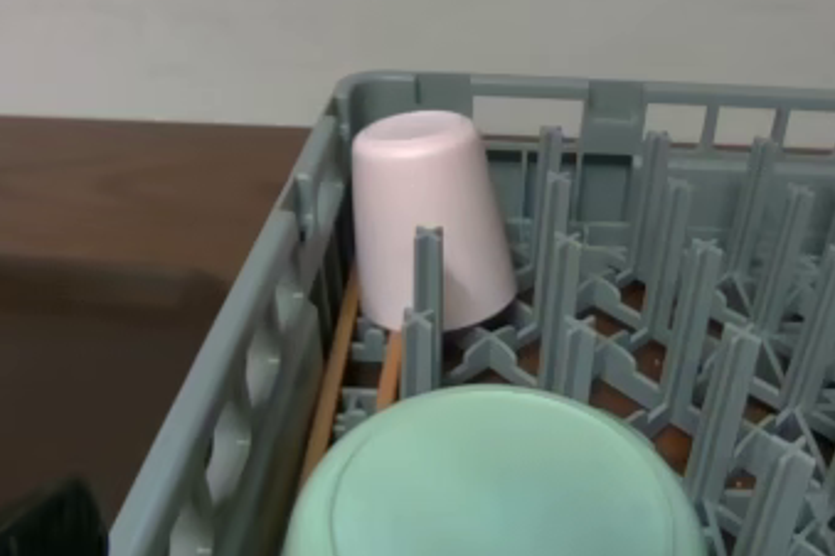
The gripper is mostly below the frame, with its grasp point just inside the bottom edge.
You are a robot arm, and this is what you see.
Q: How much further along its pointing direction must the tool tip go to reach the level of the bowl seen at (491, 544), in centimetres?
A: Roughly 6.0 centimetres.
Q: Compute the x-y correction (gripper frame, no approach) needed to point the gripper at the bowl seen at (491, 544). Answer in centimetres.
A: Right by 0.2 centimetres and down by 6.1 centimetres.
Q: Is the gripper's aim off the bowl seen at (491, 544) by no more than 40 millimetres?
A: Nope.
